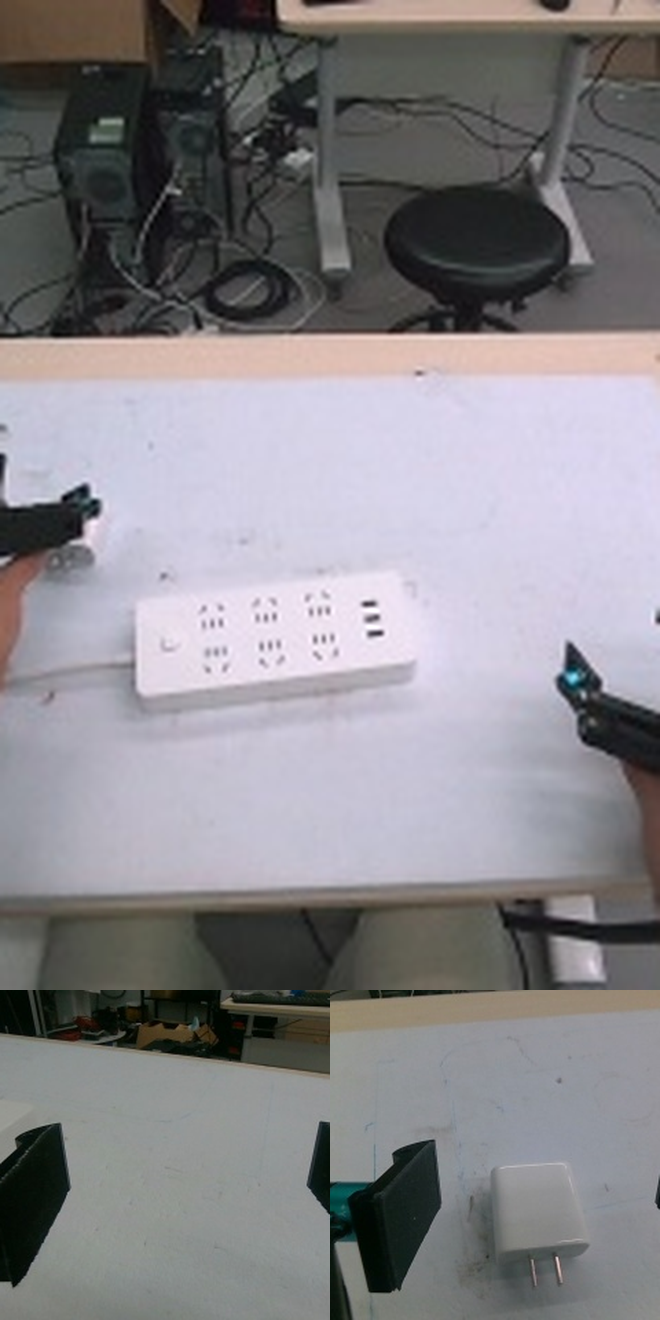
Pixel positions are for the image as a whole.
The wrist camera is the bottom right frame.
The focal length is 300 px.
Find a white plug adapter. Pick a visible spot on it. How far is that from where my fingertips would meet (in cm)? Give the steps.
Where the fingertips would meet: pixel (548, 1174), depth ≈ 11.4 cm
White plug adapter: pixel (541, 1212), depth ≈ 15.4 cm
Forward = object depth - fingertip depth = 15.4 - 11.4 = 4.0 cm
Right of the fingertips ≈ 0.0 cm
Down from the fingertips ≈ 2.2 cm
Total distance = √(forward² + right² + down²) = √(4.0² + 0.0² + 2.2²) = 4.6 cm
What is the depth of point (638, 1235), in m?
0.179
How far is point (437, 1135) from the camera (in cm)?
21.2
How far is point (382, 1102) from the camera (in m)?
0.225
